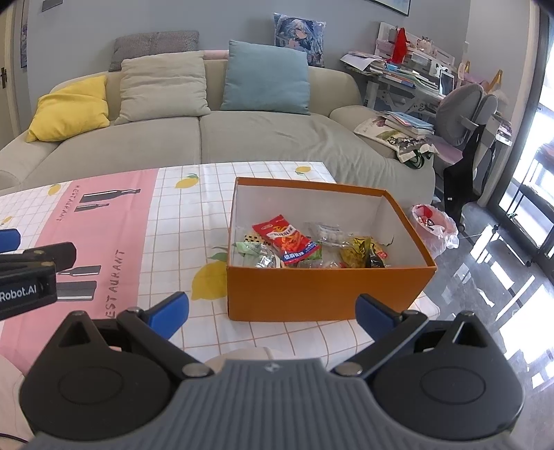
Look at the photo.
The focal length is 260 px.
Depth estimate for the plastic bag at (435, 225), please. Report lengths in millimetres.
Estimated at 978 millimetres.
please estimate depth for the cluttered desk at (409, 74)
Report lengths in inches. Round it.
The depth is 40 inches.
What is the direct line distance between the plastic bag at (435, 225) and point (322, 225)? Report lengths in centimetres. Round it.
Estimated: 79 centimetres.
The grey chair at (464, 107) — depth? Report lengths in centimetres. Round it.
About 91 centimetres.
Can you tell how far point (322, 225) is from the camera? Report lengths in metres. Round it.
Depth: 0.48 metres.
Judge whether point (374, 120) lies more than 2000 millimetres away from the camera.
No
